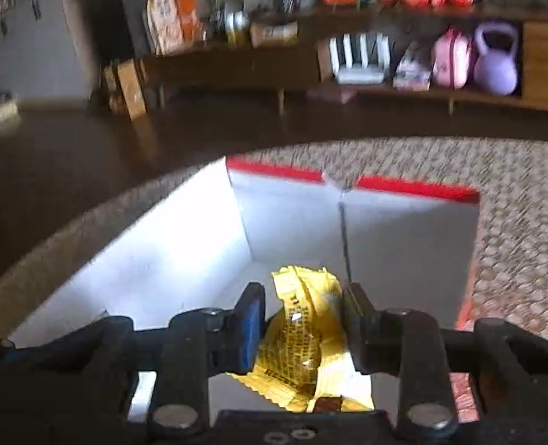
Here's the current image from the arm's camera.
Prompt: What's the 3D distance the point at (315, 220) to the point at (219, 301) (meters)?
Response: About 0.11 m

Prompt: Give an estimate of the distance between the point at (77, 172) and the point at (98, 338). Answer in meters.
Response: About 2.13 m

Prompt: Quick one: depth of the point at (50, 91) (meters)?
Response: About 3.01 m

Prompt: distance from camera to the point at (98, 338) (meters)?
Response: About 0.08 m

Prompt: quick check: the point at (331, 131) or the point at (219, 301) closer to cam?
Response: The point at (219, 301)

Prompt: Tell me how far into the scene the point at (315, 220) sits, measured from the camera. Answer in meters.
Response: About 0.33 m

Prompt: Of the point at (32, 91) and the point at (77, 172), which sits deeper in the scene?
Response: The point at (32, 91)

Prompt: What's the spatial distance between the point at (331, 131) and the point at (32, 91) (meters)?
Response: About 2.88 m

